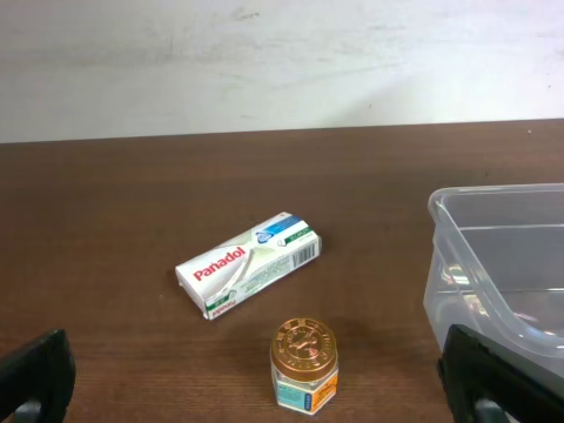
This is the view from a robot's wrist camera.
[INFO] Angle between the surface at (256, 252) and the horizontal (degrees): 16
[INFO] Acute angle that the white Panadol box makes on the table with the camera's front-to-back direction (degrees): 52
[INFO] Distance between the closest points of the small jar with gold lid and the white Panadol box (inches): 3.0
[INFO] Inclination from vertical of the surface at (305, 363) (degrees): 70
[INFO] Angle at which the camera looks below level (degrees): 35
